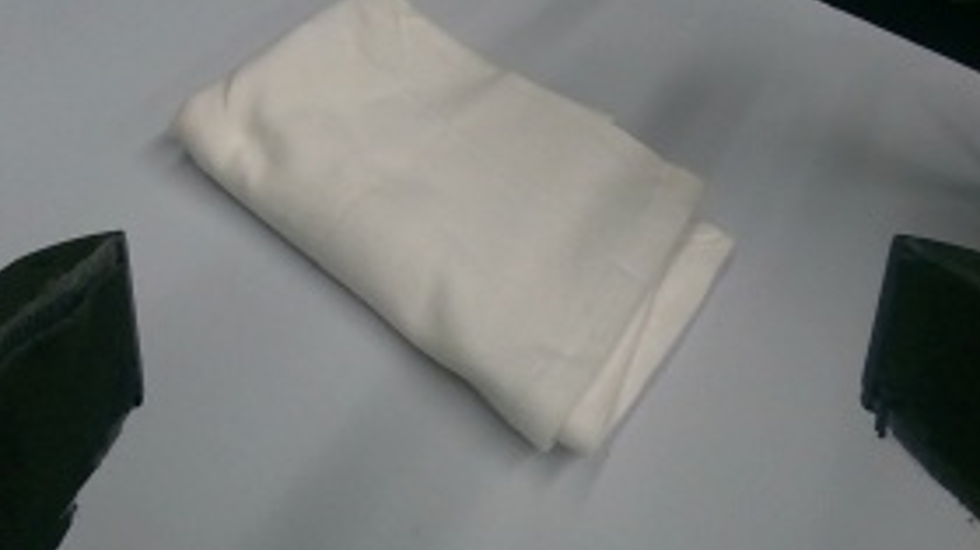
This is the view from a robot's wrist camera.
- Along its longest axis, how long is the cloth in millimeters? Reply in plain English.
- 186 mm end to end.
